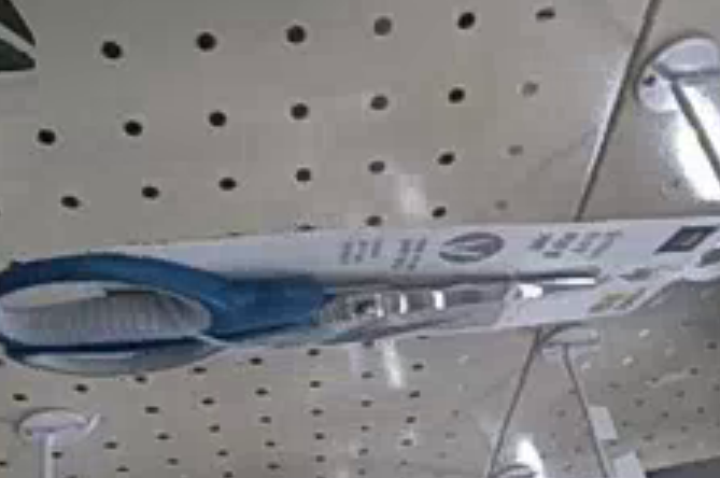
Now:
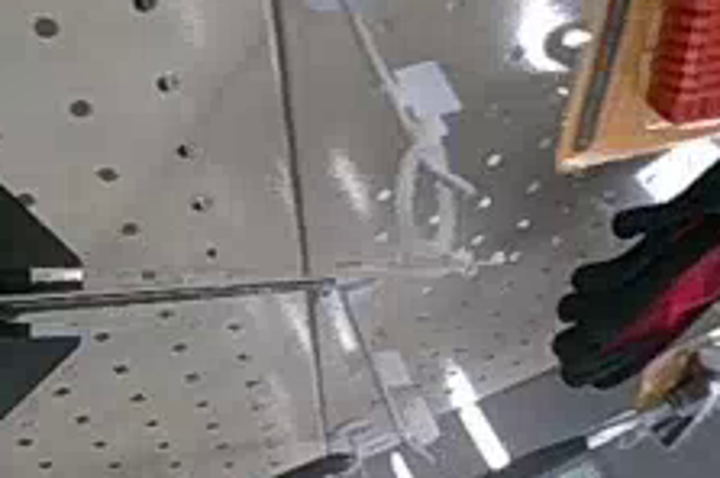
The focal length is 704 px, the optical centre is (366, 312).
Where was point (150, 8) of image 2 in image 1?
[529, 94]
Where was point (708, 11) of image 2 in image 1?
out of view
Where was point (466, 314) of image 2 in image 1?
[648, 392]
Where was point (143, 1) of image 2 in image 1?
[527, 89]
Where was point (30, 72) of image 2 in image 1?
[427, 126]
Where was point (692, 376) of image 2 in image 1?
out of view
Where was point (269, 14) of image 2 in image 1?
[611, 110]
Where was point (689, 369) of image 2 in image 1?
out of view
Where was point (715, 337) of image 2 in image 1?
out of view
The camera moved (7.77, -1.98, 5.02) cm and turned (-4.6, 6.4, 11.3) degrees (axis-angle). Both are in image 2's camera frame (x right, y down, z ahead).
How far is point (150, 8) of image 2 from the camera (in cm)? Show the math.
Same point in image 1: (529, 94)
Lens distortion: small
Corrected for the turn = (529, 94) rotated by (4.6, -6.4, -11.3) degrees = (400, 14)
Shift in x = 400 - 150 = 250 px
Pixels from centre = 400 - 366 = 34 px
Depth = (focal length * move right - pixels from centre * move ahead) / shift = (704 * 7.77 - 34 * 5.02) / 250 = (5470.08 - 170.68) / 250 = 5299.4 / 250 = 21.2 cm
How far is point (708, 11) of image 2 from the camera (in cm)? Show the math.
Same point in image 1: out of view, so can't triangulate
Estimated depth ~ 18.3 cm
